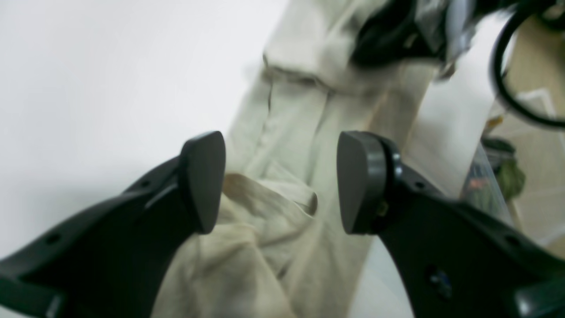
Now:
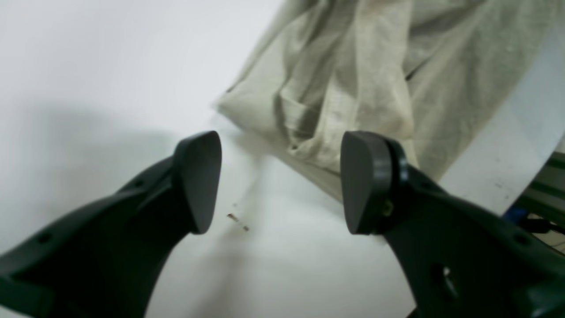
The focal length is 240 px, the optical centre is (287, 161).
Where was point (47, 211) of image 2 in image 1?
out of view
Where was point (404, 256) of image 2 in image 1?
on the gripper
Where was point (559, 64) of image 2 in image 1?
hidden
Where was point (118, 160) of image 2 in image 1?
out of view
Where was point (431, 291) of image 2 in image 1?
on the gripper
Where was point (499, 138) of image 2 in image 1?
[379, 290]
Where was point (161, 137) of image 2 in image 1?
out of view
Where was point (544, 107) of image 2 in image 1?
hidden
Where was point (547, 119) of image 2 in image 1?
hidden
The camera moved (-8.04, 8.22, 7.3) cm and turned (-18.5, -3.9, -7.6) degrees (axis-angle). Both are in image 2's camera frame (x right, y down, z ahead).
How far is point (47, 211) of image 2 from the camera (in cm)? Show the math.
In image 1: out of view, so can't triangulate
Estimated depth: about 21.3 cm
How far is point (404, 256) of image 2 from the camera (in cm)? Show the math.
In image 1: it moves with the camera, so can't triangulate
Estimated depth: about 8.0 cm
